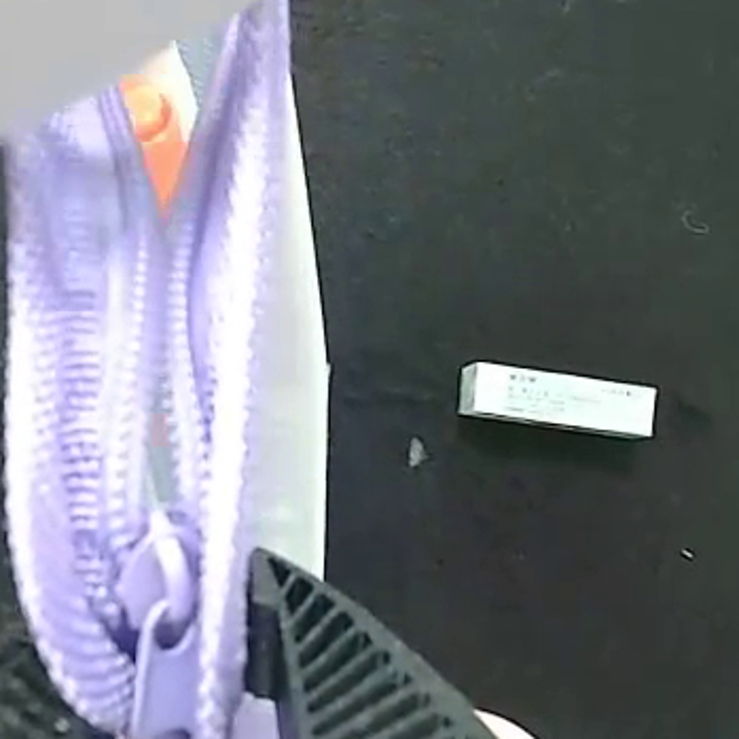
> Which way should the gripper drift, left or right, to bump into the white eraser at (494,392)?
right
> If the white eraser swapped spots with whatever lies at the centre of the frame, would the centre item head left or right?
right
